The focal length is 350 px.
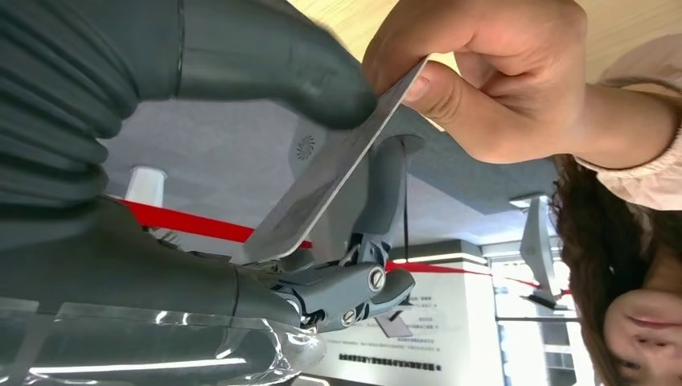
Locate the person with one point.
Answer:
(470,75)

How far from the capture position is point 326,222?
102.3 centimetres

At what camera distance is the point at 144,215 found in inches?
31.42
